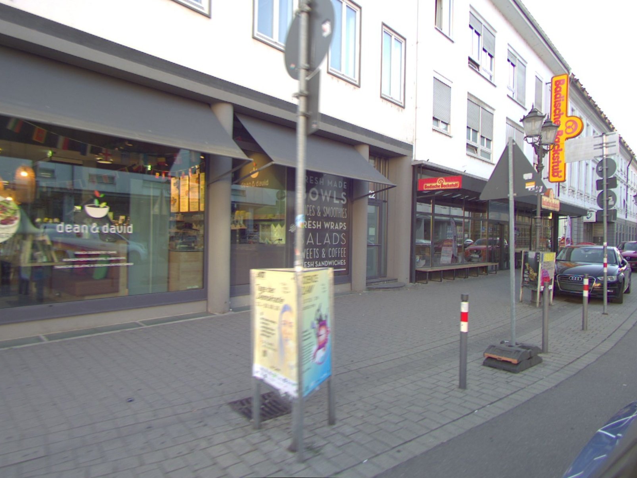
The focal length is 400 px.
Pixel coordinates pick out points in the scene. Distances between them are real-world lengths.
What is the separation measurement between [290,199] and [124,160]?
357 centimetres

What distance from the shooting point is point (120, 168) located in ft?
24.6

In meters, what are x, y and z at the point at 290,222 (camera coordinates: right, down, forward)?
(-0.66, -0.36, 9.09)

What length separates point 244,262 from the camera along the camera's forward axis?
817 centimetres

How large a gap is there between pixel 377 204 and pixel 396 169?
49.6 inches

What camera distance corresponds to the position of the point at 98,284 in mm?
10975

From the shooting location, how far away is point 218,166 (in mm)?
7314

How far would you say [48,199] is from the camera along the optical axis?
2317cm

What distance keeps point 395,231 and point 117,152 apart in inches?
319

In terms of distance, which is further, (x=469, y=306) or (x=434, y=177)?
(x=434, y=177)

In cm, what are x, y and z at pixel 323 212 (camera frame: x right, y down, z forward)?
(13, -64, 997)

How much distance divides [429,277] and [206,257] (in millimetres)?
7632

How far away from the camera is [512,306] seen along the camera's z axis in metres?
9.09

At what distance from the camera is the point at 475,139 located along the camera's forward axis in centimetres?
1603

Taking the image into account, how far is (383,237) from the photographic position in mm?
12465

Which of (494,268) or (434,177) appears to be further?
(494,268)

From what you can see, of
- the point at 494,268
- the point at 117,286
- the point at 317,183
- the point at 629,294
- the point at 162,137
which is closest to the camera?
the point at 162,137

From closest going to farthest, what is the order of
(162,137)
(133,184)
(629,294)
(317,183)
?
(162,137), (317,183), (629,294), (133,184)

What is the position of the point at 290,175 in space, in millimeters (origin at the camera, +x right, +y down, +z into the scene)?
(-648, -1413, 9078)

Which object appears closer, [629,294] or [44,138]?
[44,138]

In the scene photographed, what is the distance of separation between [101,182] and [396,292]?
63.3 feet

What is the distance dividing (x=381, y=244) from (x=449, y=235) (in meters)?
7.51

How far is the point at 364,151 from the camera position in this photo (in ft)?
34.8
